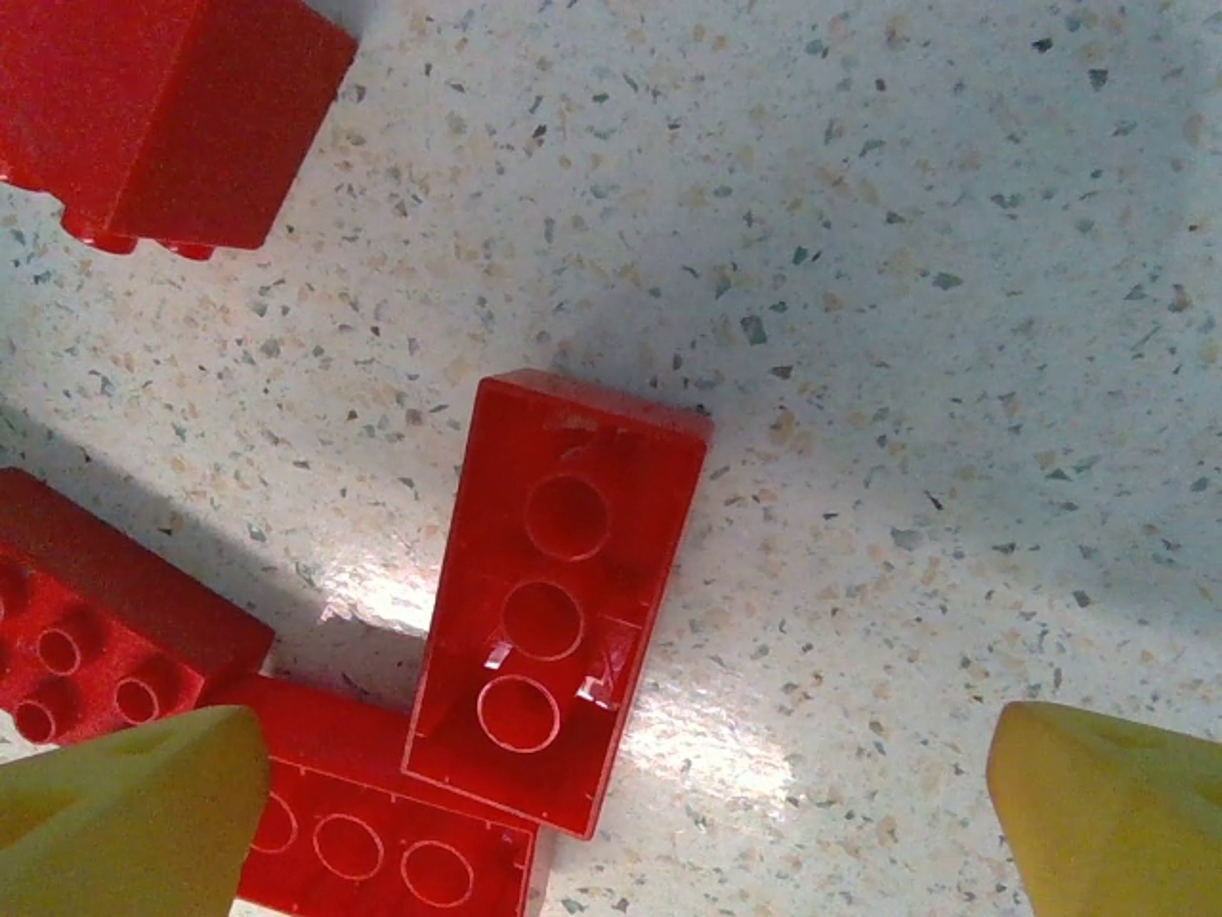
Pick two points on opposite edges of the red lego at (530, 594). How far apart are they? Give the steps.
Actual span ≈ 3.1 cm
Edges: (443, 569), (651, 629)
Span in pixels = √((651 − 443)² + (629 − 569)²) = 216 px
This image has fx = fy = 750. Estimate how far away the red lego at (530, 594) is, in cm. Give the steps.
Depth = focal length × actual span / span in pixels = 750 × 3.1 / 216 = 10.8 cm
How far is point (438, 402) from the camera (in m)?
0.127
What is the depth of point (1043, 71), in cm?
10.0
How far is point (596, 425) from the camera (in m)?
0.099
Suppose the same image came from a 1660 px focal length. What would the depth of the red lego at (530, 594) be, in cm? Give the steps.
Depth = focal length × actual span / span in pixels = 1660 × 3.1 / 216 = 23.8 cm
